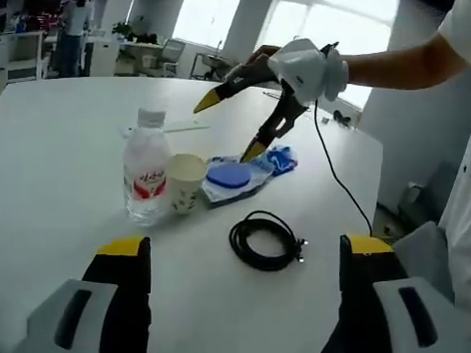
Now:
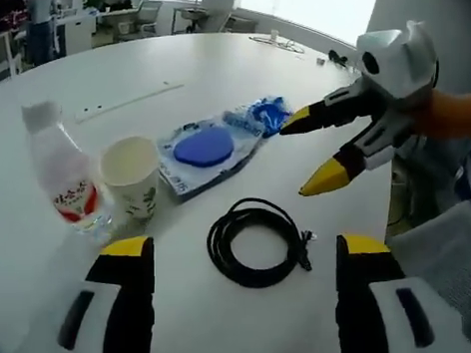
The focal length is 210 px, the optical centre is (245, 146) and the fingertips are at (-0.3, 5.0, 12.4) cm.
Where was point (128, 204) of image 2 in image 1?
[178, 198]
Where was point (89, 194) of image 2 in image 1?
[162, 181]
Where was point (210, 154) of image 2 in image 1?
[233, 179]
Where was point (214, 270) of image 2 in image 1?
[233, 254]
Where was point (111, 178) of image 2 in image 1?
[176, 175]
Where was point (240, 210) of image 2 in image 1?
[254, 219]
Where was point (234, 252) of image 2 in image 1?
[249, 244]
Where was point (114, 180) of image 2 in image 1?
[179, 176]
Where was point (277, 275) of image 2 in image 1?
[280, 263]
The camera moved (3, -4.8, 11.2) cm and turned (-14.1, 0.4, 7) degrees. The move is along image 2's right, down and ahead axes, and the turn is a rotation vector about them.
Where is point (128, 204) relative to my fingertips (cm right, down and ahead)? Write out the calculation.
In image 1: (178, 198)
Lens distortion: too large to triangulate
Depth by eye ~ 19.2 cm
Right of the camera ~ -12.4 cm
Down from the camera ~ 6.2 cm
Offset = (right, down, depth) - fingertips = (-12.4, 6.2, 19.2) - (-0.3, 5.0, 12.4) = (-12.1, 1.2, 6.8) cm
Is that point where the fingertips would close? no
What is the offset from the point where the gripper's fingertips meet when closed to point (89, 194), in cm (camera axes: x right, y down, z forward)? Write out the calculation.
In image 1: (162, 181)
Lens distortion: too large to triangulate
Depth by eye ~ 14.2 cm
Right of the camera ~ -13.6 cm
Down from the camera ~ 4.2 cm
Offset = (right, down, depth) - fingertips = (-13.6, 4.2, 14.2) - (-0.3, 5.0, 12.4) = (-13.3, -0.8, 1.8) cm
Is that point where the fingertips would close? no
